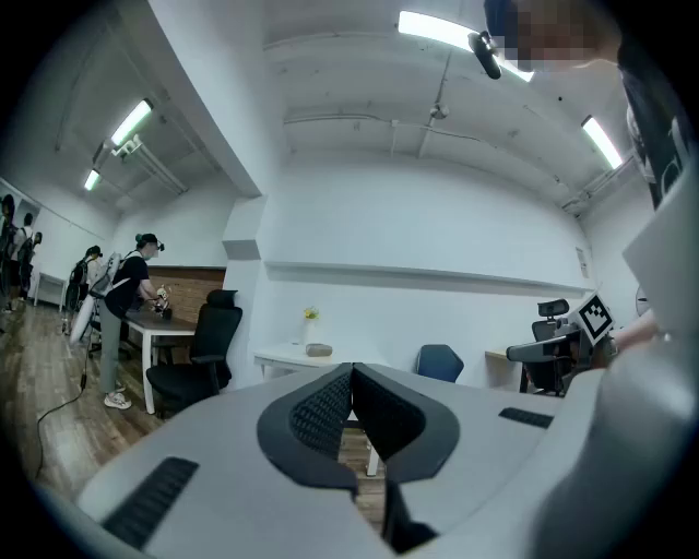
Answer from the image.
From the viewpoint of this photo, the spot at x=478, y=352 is one hundred thirty-eight centimetres away.
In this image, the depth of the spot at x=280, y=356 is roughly eighty-seven centimetres.
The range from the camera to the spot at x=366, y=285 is one hundred fifty-eight centimetres.
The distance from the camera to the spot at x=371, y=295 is one hundred fifty-five centimetres.
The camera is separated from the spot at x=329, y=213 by one hundred sixty-one centimetres.
